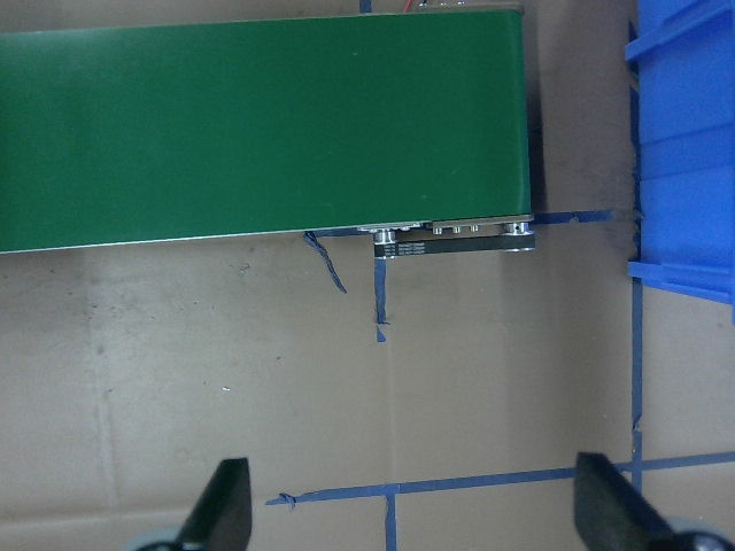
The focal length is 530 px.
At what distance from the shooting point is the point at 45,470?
46.7 cm

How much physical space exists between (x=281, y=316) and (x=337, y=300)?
5.1 cm

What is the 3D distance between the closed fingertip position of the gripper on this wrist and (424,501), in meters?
0.374

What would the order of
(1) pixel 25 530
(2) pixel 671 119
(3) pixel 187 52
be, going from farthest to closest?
(1) pixel 25 530, (2) pixel 671 119, (3) pixel 187 52

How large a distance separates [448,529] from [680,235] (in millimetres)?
332

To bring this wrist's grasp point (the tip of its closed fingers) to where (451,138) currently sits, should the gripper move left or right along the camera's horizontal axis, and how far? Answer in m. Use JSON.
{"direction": "right", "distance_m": 0.050}

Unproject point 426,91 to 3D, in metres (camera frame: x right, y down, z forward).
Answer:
(0.042, -0.136, 0.395)

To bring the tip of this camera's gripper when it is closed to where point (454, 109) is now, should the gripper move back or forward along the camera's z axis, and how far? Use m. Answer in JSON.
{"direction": "forward", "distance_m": 0.238}

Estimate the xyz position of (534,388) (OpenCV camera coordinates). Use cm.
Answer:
(15.3, 10.5, 49.7)

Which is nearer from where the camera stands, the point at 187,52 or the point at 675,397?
the point at 187,52

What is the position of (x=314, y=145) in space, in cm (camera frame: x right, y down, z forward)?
(-4.1, -9.6, 39.2)

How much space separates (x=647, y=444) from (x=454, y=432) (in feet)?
0.623

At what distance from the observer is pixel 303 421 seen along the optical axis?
0.482 metres

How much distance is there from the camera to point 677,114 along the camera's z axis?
16.62 inches

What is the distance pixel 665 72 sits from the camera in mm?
433

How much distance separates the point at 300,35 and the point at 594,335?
14.31 inches

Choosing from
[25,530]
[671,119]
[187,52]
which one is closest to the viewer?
[187,52]

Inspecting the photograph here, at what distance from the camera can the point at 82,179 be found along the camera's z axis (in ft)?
1.249

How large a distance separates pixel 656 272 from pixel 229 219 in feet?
1.145

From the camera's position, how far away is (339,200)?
39.6 cm

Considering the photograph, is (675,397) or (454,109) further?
(675,397)

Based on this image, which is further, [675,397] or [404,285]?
[675,397]

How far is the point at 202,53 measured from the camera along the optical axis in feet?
1.245

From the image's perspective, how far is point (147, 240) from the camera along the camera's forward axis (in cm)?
38.7

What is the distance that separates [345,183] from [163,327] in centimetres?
20.8

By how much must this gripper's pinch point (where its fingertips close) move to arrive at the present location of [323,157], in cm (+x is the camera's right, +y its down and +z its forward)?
(-4.6, -14.4, 23.3)

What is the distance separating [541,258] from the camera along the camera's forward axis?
19.11 inches
